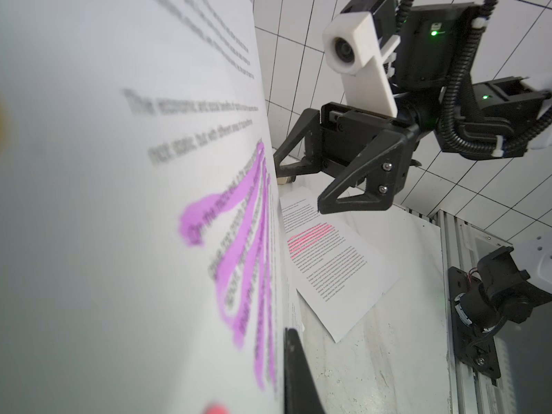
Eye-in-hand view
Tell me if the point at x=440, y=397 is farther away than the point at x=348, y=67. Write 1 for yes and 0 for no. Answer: 1
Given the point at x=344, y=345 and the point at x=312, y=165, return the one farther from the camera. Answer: point at x=344, y=345
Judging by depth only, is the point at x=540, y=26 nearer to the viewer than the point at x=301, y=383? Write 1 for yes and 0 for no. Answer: 0
